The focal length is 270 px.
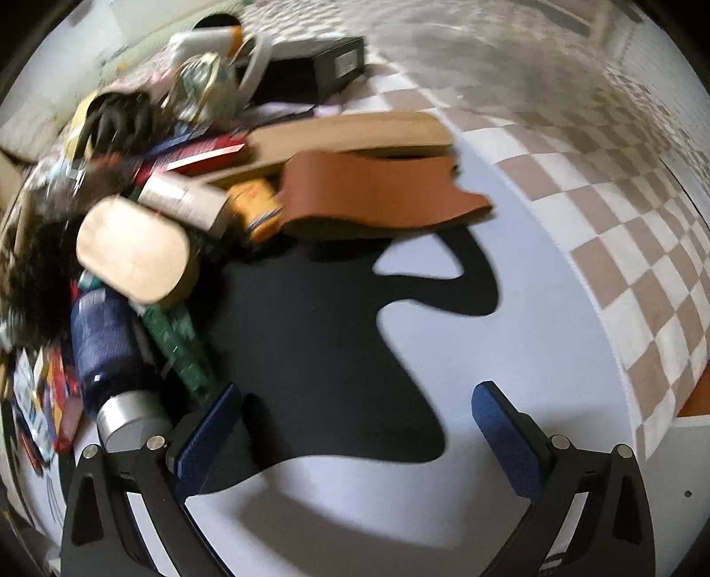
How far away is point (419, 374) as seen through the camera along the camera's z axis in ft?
0.362

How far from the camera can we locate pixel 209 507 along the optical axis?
9.5cm

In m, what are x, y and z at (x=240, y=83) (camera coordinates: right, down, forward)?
(-0.091, -0.173, 0.147)

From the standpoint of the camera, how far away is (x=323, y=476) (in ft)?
0.326

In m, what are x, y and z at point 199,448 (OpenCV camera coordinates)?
(-0.052, 0.047, 0.070)

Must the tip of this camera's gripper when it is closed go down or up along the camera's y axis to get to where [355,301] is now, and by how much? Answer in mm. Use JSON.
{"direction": "up", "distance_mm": 38}

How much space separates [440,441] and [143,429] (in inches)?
5.07

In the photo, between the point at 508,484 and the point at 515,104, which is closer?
the point at 508,484

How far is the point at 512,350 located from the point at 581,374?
0.141ft

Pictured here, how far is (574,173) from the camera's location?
13.9 cm

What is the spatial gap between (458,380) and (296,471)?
0.080m

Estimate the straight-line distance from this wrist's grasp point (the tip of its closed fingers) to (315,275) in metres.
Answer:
0.055

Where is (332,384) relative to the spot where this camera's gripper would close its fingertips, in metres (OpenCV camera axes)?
(-0.012, -0.003, -0.016)

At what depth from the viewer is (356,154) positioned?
0.455 feet

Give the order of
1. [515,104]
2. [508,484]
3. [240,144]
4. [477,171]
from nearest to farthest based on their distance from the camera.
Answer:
[508,484] < [240,144] < [477,171] < [515,104]

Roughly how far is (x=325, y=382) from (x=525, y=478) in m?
0.087

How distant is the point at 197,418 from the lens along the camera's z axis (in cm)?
7.8

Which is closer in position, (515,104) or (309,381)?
(309,381)

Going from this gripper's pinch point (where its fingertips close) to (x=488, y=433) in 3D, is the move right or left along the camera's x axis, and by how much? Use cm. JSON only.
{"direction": "right", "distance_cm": 4.9}

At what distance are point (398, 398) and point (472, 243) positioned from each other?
0.274 ft

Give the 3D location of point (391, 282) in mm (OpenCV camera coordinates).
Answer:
(15, -11, 127)

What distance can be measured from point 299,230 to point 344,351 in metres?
0.058

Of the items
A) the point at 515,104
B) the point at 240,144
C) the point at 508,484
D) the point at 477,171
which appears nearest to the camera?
the point at 508,484

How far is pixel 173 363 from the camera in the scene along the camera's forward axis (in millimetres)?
102

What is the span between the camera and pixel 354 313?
0.123m

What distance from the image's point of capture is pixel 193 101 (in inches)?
5.80
